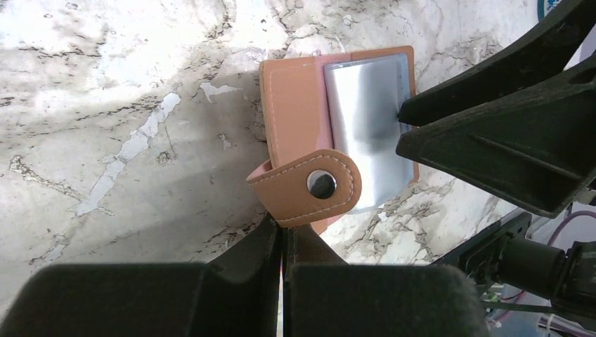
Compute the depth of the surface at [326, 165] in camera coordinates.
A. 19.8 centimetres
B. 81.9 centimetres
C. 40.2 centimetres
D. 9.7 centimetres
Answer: D.
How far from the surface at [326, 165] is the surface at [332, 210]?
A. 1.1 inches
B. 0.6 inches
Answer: B.
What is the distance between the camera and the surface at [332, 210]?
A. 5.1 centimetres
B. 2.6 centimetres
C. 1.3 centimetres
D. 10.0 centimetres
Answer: D.
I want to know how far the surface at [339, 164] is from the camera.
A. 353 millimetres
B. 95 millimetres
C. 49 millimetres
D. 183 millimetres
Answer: B.
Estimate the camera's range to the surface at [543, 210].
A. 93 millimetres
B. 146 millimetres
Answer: B.
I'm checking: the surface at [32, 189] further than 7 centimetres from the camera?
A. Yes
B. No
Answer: A.
